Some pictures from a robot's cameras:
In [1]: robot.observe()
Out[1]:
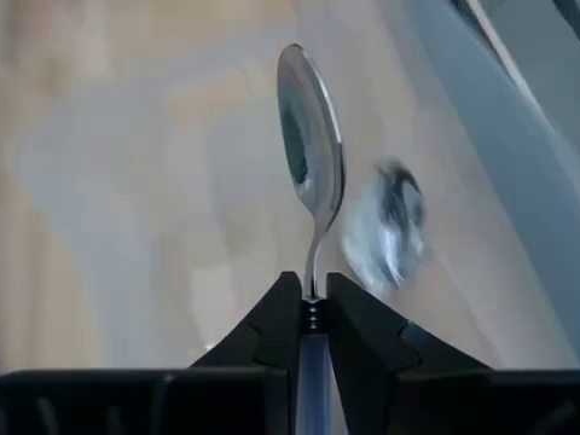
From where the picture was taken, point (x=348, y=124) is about 8.1 inches away.
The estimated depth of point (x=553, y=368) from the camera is 6.3 inches.
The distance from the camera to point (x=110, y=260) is 7.1 inches.
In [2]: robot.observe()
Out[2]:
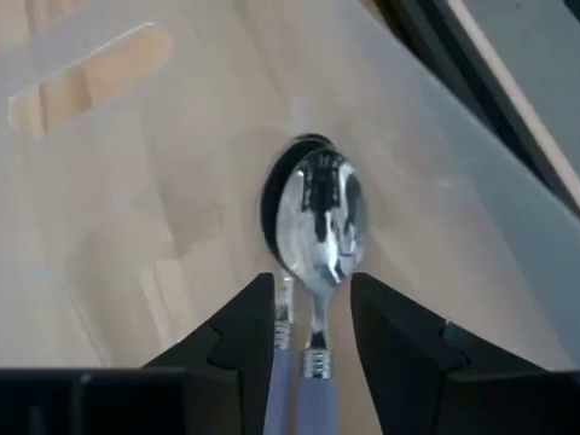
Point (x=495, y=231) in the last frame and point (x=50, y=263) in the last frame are 7.5 inches apart.
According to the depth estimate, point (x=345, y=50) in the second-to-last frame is 8.9 inches from the camera.
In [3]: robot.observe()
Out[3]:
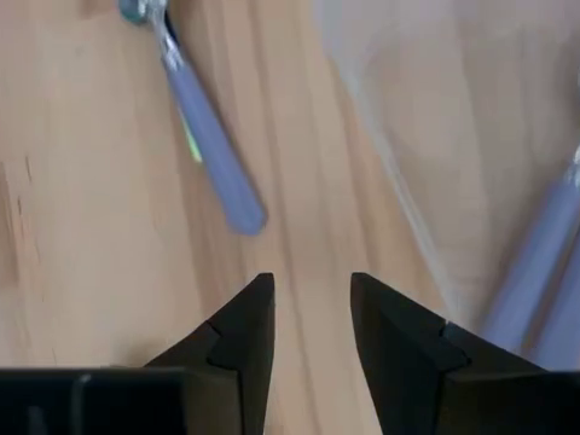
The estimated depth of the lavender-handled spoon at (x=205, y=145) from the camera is 7.4 inches.
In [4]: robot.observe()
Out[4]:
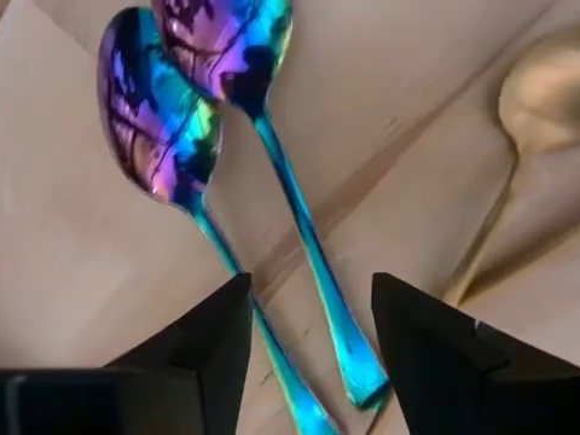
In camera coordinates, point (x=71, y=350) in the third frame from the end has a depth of 6.1 inches.
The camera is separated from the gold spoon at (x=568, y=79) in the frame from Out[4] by 4.4 inches.
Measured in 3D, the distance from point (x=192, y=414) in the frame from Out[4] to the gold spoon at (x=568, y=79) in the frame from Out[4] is 5.1 inches.
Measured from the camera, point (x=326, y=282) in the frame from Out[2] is 5.7 inches away.
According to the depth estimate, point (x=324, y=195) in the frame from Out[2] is 5.7 inches from the camera.
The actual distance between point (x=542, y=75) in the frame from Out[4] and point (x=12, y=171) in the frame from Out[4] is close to 7.5 inches.
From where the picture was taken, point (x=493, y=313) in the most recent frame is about 6.1 inches away.
